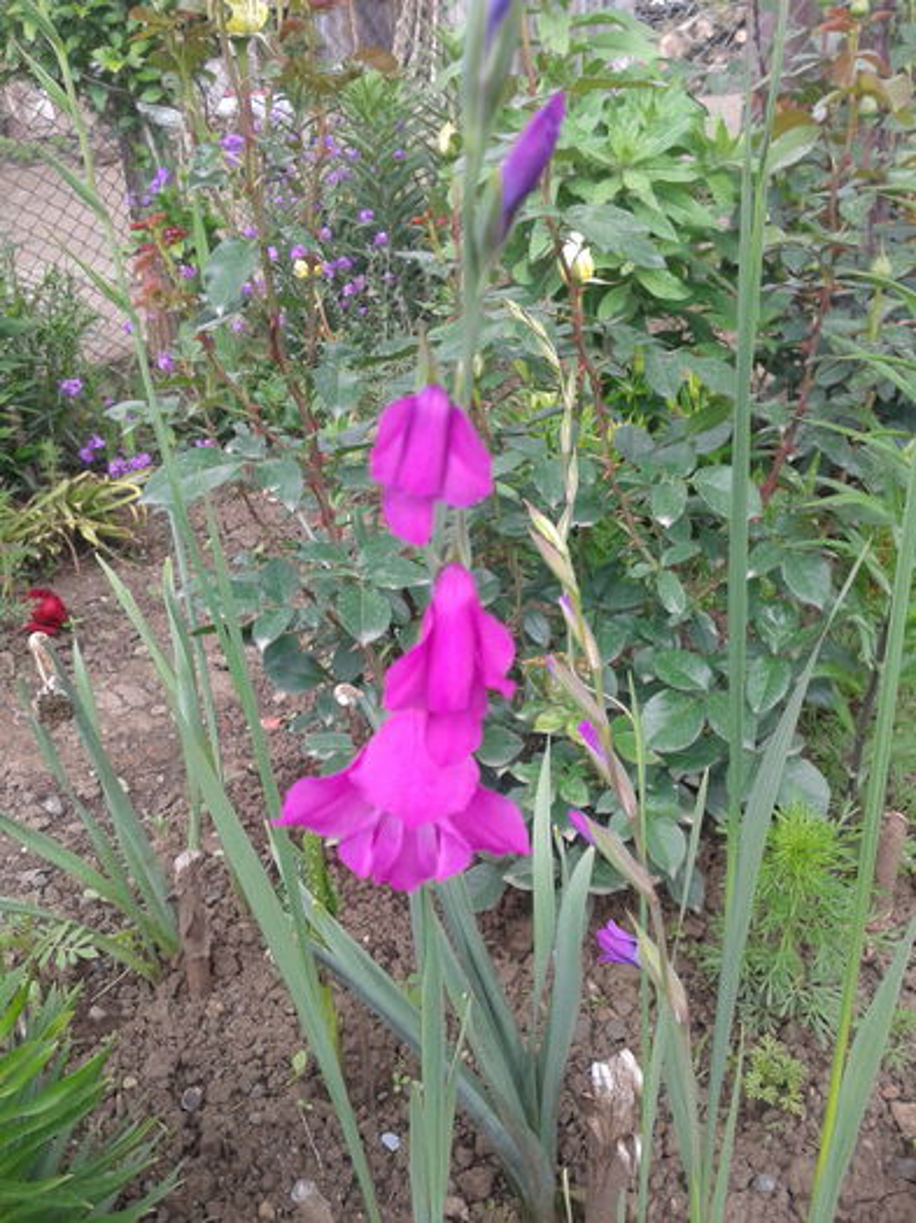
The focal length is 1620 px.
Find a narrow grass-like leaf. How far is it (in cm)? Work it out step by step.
Pixel: (541, 886)
Endpoints: (534, 1030), (548, 741)
Span in the image = sqrt((548 - 534)^2 + (1030 - 741)^2) = 289 px
Real span ≈ 16.0 cm
Depth = focal length * real span / span in the image = 1620 * 16.0 / 289 = 89.7 cm
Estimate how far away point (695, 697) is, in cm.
119.1
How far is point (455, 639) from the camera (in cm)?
50.8
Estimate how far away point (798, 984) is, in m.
1.170
